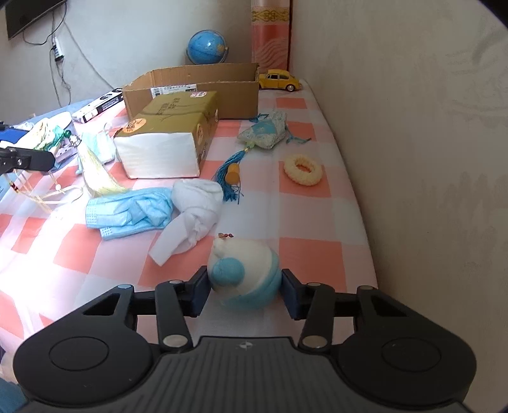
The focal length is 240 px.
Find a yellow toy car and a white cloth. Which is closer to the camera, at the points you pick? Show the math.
Yellow toy car: pixel (279, 81), depth ≈ 44.0 cm
White cloth: pixel (194, 216), depth ≈ 17.9 cm
Depths: 17.9 < 44.0
Closer to the camera: white cloth
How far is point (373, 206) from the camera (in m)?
0.210
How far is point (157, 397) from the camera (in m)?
0.035
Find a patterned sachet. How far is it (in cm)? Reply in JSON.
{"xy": [264, 133], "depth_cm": 27.7}
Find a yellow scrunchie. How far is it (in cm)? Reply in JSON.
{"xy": [302, 170], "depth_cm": 25.9}
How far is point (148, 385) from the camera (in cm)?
3.7
